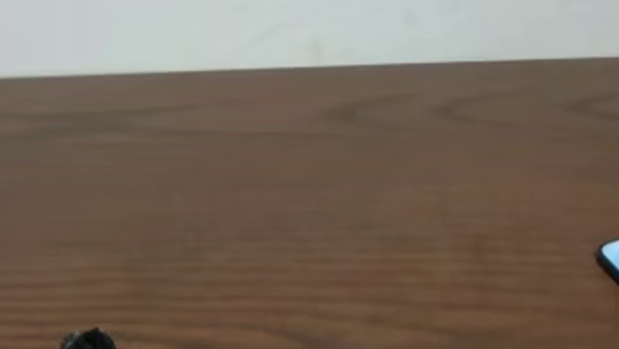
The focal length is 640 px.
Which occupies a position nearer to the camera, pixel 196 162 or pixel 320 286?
pixel 320 286

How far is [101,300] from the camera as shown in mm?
372

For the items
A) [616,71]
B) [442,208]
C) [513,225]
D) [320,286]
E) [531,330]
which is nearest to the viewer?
[531,330]

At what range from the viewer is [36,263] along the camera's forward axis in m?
0.407

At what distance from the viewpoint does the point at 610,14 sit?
0.549 m

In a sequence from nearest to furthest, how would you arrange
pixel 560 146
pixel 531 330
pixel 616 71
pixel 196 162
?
pixel 531 330 → pixel 560 146 → pixel 196 162 → pixel 616 71

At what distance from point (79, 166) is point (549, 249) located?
0.338 metres

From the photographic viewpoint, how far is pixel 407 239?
0.383 meters

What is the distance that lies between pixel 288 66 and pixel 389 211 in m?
0.248

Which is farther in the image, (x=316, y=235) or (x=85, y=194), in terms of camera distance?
(x=85, y=194)

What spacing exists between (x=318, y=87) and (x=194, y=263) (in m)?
0.237

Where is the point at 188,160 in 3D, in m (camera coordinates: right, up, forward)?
(-0.085, 0.010, 0.490)

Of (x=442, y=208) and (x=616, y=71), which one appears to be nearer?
(x=442, y=208)

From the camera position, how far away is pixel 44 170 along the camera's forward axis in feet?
1.640

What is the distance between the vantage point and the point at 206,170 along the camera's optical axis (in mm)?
476

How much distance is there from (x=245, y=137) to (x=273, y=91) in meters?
0.077

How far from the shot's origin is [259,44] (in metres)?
0.603

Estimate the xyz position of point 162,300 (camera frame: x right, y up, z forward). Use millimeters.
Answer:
(-77, -68, 366)

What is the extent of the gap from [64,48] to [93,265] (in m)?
0.297

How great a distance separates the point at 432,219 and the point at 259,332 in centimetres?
12.8

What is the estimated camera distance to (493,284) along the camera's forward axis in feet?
1.116

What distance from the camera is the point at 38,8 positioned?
0.607 meters

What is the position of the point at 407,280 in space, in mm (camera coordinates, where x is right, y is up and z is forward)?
(55, -59, 353)
